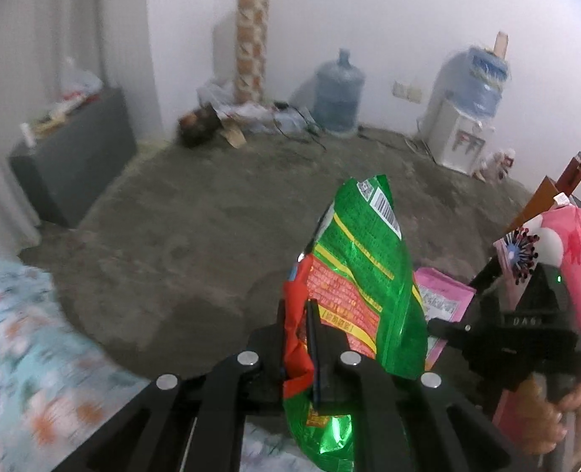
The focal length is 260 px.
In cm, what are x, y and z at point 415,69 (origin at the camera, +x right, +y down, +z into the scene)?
(70.4, -95.7, 112.0)

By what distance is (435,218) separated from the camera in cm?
99.4

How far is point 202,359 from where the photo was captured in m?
0.575

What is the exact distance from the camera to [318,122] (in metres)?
1.368

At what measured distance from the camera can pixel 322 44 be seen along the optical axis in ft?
3.772

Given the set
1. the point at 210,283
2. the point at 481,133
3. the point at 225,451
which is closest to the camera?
the point at 225,451

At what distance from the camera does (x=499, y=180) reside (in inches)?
50.26

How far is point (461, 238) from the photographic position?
933mm

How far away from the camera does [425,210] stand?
1021 millimetres

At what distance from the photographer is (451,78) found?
3.474ft

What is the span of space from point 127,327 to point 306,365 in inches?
28.82

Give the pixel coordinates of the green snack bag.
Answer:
[361, 283]

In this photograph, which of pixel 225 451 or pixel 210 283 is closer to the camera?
pixel 225 451

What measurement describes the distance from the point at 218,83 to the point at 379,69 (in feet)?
3.164

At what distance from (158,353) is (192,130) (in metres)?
1.006

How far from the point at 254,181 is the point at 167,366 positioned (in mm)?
764

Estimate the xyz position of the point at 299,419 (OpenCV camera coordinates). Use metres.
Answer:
(0.003, 0.079, 0.091)

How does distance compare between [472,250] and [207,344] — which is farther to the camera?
[472,250]
